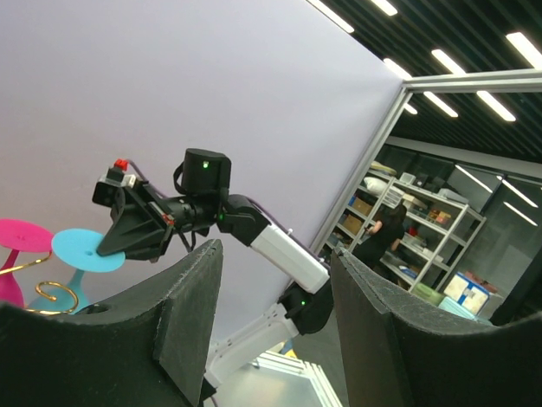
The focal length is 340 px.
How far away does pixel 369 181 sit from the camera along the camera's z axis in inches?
214.94

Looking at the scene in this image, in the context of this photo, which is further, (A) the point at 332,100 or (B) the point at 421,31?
(B) the point at 421,31

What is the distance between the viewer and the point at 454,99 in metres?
3.647

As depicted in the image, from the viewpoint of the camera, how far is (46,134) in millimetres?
734

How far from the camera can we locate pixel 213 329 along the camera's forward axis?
99.9cm

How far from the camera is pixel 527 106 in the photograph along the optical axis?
2992mm

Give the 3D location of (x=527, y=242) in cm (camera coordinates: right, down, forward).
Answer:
(288.9, 43.4, 370.8)

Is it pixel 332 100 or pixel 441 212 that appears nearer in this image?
pixel 332 100

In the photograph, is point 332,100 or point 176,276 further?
point 332,100

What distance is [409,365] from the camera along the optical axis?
0.057 meters

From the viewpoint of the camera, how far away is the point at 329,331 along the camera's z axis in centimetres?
346.4

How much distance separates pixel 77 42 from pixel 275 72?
0.431 meters

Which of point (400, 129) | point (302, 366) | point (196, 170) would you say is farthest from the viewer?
point (400, 129)

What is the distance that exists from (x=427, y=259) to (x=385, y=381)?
177.67 inches

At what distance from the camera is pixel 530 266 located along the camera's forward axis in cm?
345.6

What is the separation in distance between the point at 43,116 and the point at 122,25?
25.6 cm

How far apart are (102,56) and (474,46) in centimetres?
289.6

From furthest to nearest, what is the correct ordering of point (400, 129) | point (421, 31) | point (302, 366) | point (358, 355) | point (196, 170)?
point (400, 129) > point (421, 31) > point (302, 366) > point (196, 170) > point (358, 355)

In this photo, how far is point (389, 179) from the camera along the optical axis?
5.130 metres

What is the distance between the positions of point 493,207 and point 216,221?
4595mm

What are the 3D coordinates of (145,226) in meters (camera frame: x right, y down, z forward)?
(-0.159, 0.029, 0.432)

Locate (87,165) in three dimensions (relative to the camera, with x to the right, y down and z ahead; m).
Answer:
(-0.420, -0.086, 0.773)

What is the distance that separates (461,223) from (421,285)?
90.9cm
